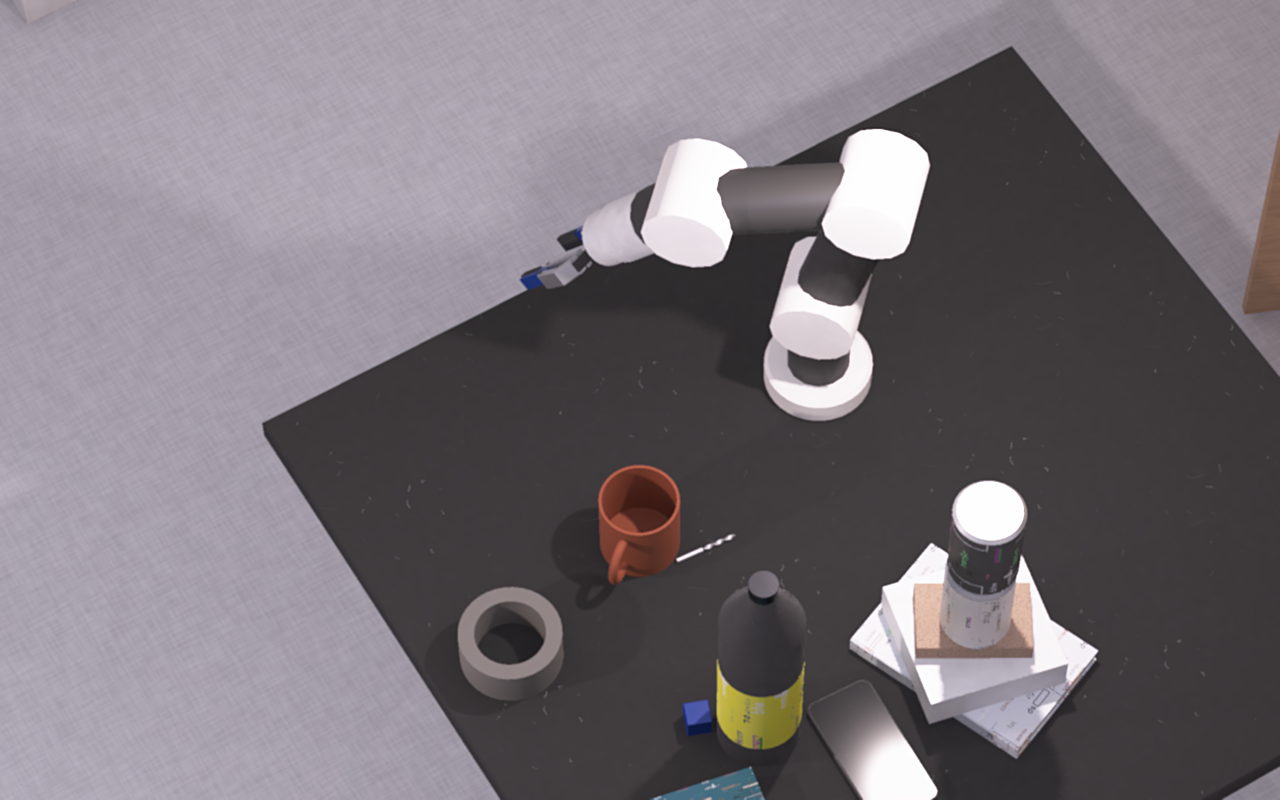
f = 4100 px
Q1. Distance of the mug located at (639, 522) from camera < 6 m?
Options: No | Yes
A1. Yes

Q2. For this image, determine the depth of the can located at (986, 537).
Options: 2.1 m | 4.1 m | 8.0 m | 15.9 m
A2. 4.1 m

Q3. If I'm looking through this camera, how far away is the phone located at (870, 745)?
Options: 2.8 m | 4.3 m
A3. 4.3 m

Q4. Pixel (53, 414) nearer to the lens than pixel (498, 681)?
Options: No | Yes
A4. No

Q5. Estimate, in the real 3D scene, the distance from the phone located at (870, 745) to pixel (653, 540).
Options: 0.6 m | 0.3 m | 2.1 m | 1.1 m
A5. 0.3 m

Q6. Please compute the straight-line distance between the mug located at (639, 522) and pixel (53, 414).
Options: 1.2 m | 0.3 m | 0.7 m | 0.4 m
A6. 1.2 m

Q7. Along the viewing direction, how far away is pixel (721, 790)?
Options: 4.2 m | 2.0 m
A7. 4.2 m

